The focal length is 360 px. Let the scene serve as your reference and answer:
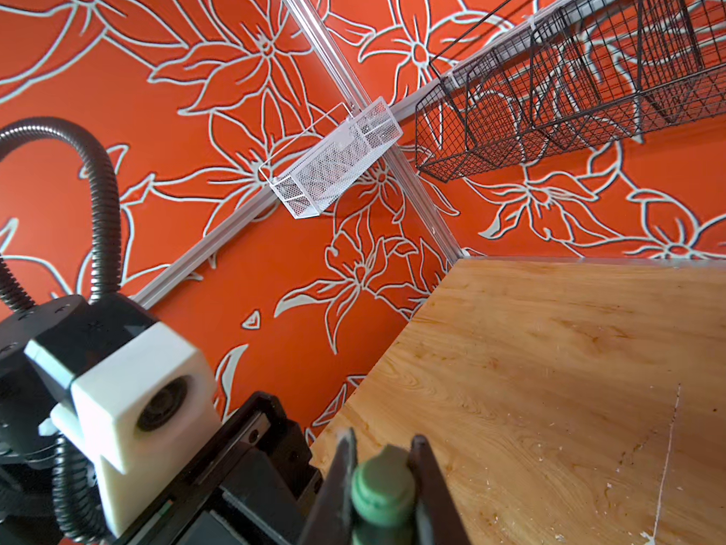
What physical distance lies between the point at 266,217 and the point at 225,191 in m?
0.092

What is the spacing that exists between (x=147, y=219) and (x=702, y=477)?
2.745ft

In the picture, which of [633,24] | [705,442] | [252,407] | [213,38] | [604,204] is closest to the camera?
[252,407]

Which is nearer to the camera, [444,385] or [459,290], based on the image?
[444,385]

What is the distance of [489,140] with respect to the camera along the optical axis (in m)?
0.641

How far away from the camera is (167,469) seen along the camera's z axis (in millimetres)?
156

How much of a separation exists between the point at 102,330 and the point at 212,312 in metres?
0.635

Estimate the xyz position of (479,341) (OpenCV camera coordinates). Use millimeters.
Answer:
(223, 121, 682)

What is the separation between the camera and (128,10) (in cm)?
64.1

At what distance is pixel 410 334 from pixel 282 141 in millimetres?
492

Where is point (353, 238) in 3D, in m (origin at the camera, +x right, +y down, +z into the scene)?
(-0.021, -0.079, 0.866)

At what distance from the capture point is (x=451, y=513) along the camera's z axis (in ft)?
0.228

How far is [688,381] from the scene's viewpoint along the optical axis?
411 millimetres

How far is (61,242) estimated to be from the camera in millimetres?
621

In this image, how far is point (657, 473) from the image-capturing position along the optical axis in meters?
0.373

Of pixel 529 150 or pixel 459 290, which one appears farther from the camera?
pixel 459 290

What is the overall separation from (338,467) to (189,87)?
0.784m

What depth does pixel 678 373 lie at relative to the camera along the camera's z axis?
1.388 feet

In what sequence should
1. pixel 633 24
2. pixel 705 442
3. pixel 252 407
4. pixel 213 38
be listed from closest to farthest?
pixel 252 407 → pixel 705 442 → pixel 633 24 → pixel 213 38

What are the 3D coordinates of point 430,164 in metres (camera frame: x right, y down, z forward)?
(0.153, -0.226, 0.787)

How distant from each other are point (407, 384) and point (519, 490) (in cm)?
29.9

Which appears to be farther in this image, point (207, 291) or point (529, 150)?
point (207, 291)

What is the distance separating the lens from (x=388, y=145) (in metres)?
0.720
